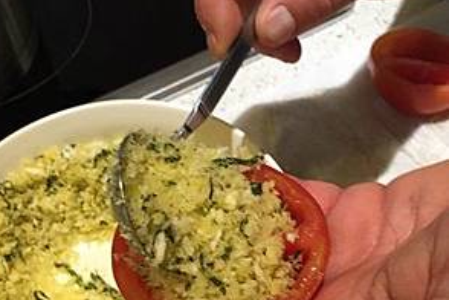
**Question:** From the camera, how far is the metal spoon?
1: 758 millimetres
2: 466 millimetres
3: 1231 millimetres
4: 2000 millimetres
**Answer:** 2

